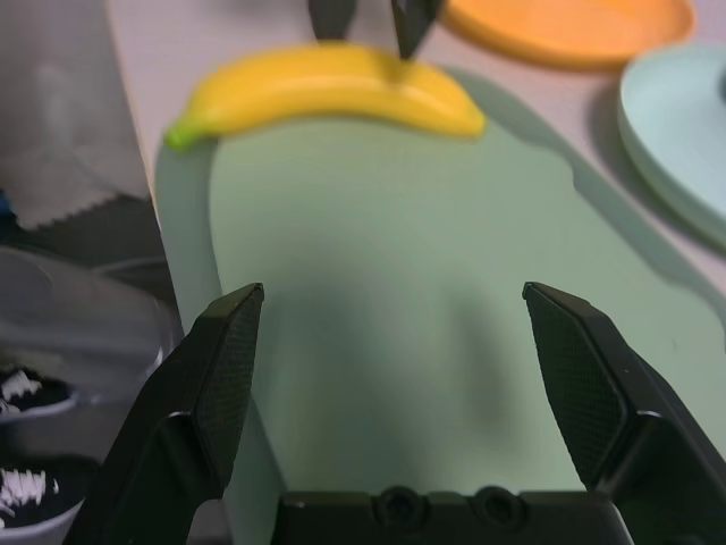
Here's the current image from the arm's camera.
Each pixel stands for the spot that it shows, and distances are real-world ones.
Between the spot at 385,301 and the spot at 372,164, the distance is 8.8 centimeters.
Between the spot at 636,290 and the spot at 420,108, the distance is 14.2 centimeters.
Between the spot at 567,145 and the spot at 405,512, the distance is 26.2 centimeters.
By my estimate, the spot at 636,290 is 20.5 centimeters from the camera.
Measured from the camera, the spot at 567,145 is 26.6 centimeters away.
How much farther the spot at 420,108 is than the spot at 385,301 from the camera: 5.0 centimeters.
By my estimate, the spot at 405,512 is 6.1 centimeters from the camera.
